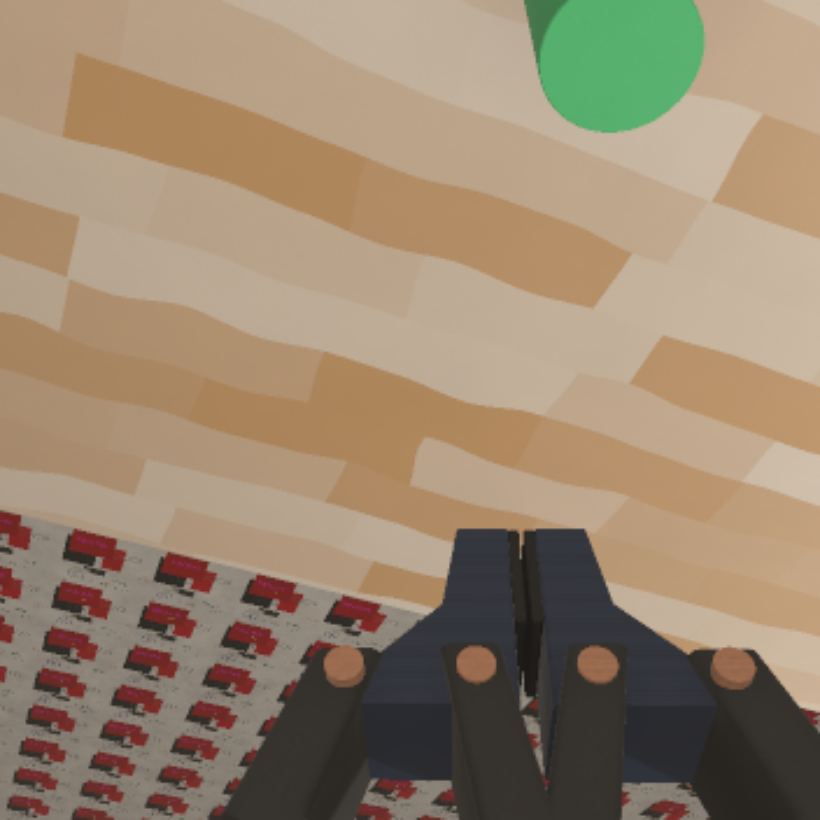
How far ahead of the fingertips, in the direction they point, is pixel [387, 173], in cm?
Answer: 18 centimeters
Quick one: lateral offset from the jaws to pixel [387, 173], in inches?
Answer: Left by 1 inch
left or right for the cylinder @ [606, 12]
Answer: Right
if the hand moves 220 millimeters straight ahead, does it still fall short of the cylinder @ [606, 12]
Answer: Nope
